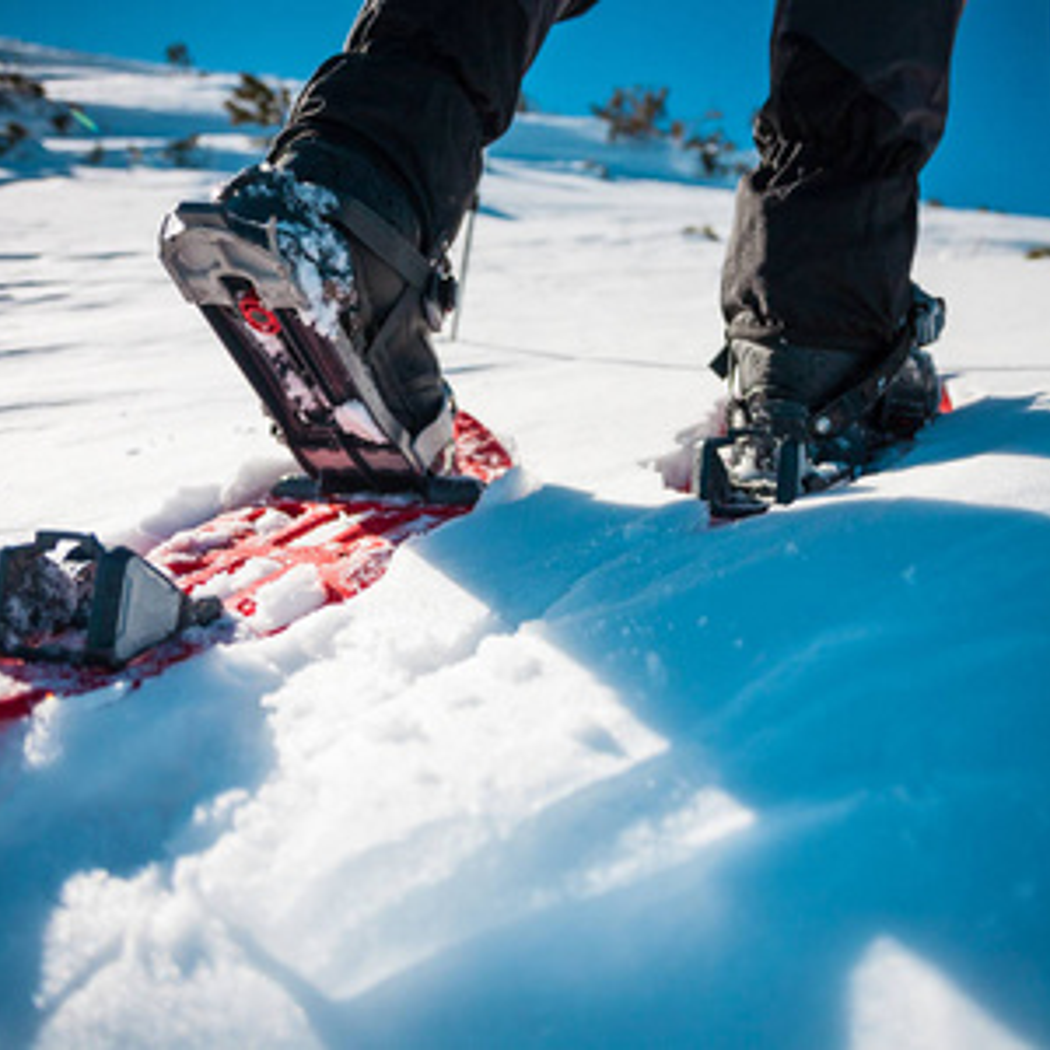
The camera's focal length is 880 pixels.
- the black boot near (327, 313) depth (cm): 57.7
